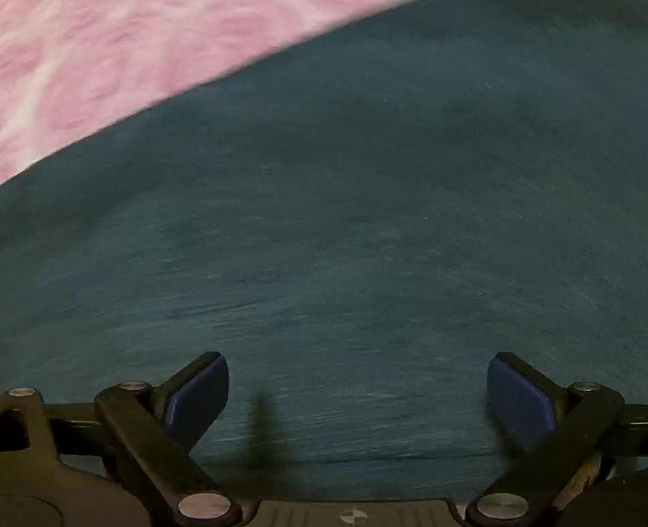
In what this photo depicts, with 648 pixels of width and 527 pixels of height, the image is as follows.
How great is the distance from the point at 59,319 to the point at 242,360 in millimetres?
97

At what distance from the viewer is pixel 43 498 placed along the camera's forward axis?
5.5 cm

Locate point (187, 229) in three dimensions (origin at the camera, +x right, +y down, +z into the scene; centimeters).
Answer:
(-5.7, -1.4, 20.4)

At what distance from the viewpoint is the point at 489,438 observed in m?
0.152

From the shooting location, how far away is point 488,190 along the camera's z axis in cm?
17.5

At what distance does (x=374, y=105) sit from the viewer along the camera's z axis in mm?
199

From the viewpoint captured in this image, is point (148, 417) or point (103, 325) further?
point (103, 325)

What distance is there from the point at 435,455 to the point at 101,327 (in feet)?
0.472

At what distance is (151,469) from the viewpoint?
69mm

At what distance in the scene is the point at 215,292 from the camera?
0.631 feet

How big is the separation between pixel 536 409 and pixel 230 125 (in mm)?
171

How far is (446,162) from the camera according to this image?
0.183 meters

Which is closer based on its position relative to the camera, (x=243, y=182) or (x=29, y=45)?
(x=243, y=182)

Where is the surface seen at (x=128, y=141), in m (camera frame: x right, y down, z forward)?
(-0.095, -0.058, 0.228)

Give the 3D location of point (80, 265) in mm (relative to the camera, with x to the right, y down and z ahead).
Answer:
(-113, 2, 215)

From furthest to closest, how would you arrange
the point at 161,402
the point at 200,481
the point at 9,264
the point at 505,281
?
the point at 9,264, the point at 505,281, the point at 161,402, the point at 200,481

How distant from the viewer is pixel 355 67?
0.209 m

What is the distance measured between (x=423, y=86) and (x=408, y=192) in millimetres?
49

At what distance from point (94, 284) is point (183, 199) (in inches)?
2.22

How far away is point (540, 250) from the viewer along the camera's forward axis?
0.539 feet

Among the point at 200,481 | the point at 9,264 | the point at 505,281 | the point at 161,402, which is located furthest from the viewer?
the point at 9,264

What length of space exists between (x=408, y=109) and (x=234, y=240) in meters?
0.086
